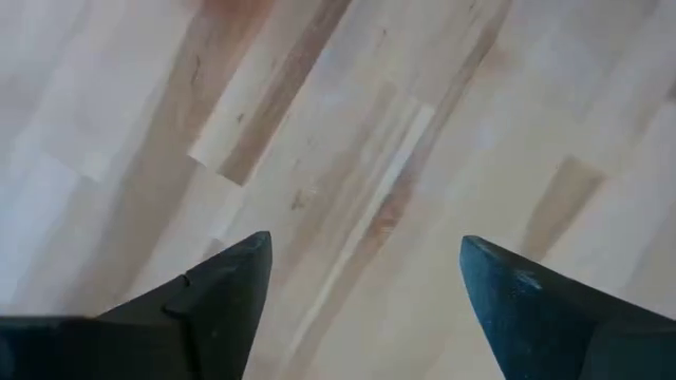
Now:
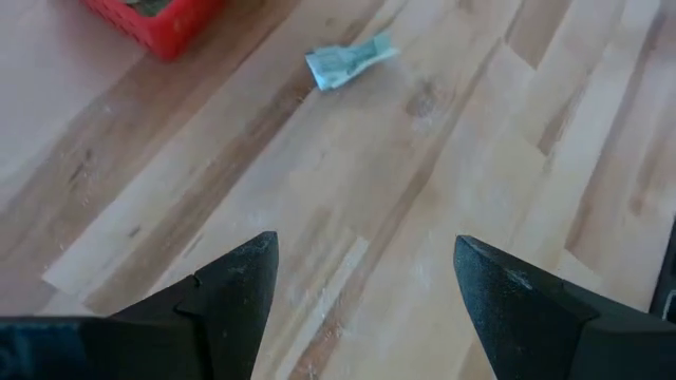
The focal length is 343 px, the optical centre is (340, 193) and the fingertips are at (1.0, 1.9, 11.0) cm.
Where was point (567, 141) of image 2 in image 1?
out of view
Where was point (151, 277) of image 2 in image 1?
[257, 150]
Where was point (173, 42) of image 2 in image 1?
out of view
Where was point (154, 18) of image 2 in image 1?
out of view
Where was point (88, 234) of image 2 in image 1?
[210, 123]
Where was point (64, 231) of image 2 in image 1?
[195, 122]
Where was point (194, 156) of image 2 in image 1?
[274, 51]
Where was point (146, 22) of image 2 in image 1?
out of view
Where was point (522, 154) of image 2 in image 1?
out of view
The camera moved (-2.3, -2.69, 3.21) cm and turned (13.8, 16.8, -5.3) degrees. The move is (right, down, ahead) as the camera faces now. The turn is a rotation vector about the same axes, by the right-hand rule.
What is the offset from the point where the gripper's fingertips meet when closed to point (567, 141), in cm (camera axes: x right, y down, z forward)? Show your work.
In image 1: out of view, so can't triangulate
Depth ≈ 28.4 cm
Right of the camera ≈ 19.0 cm
Down from the camera ≈ -4.3 cm
From the fingertips = (right, down, depth) - fingertips = (19.0, -4.3, 28.4) - (1.0, 1.9, 11.0) = (18.0, -6.2, 17.4) cm
Would the fingertips close on that exact spot? no
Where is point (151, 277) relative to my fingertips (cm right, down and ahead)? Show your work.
In image 1: (257, 150)
Lens distortion: small
With the camera's turn undone = (257, 150) rotated by (-13.8, -16.8, 5.3) degrees = (140, 220)
Parallax in y = 220 - 277 = -57 px
Pixels from centre = 220 - 193 = 27 px
Depth = (focal length × move down - pixels from centre × move ahead) / parallax = (343 × (-2.69) - 27 × 3.21) / (-57) = (-922.67 - 86.67) / (-57) = -1009.34 / (-57) = 17.7 cm
Right of the camera = (x - centre x) × depth / focal length = (151 - 340) × 17.7 / 343 = -9.8 cm
Down from the camera = (y - centre y) × depth / focal length = (277 - 193) × 17.7 / 343 = 4.3 cm
From the fingertips = (right, down, depth) - fingertips = (-9.8, 4.3, 17.7) - (1.0, 1.9, 11.0) = (-10.8, 2.4, 6.7) cm
Would the fingertips close on that exact spot? no
